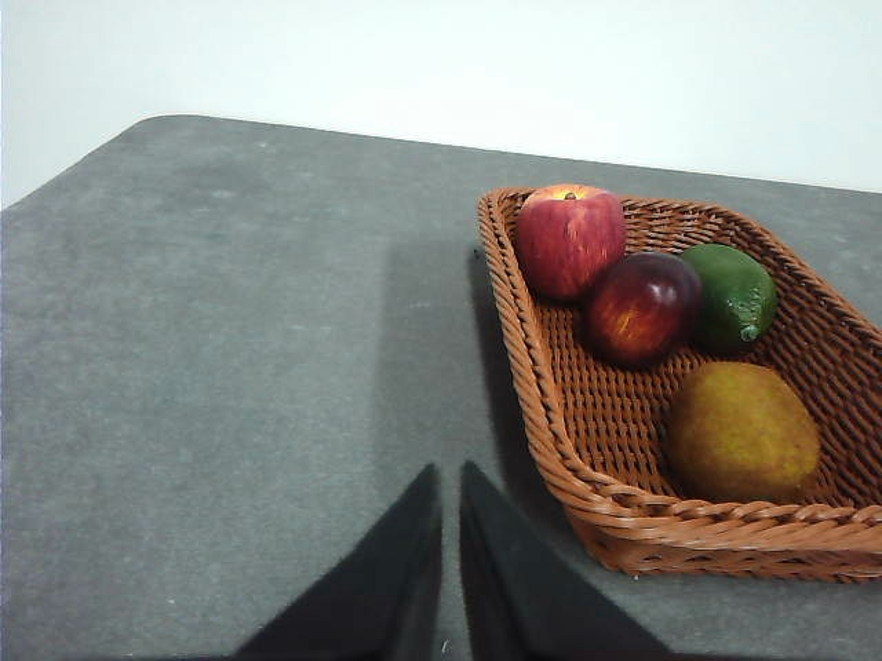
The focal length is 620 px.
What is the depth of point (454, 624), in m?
0.225
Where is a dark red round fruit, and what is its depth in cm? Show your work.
Pixel: (641, 303)
Edges: (613, 364), (668, 255)
Size in pixels = √((668 − 613)² + (364 − 255)²) = 122 px
Actual size ≈ 6.5 cm
Depth = focal length × actual size ÷ size in pixels = 620 × 6.5 ÷ 122 = 33.0 cm
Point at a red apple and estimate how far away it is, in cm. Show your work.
Pixel: (571, 223)
Edges: (569, 185), (569, 300)
Size in pixels = 300 − 185 = 115 px
Actual size ≈ 7.3 cm
Depth = focal length × actual size ÷ size in pixels = 620 × 7.3 ÷ 115 = 39.4 cm
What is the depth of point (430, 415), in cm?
31.7
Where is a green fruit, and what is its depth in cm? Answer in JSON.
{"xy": [739, 299], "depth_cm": 35.2}
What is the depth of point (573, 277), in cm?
38.0
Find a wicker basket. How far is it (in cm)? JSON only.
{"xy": [596, 413], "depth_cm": 31.9}
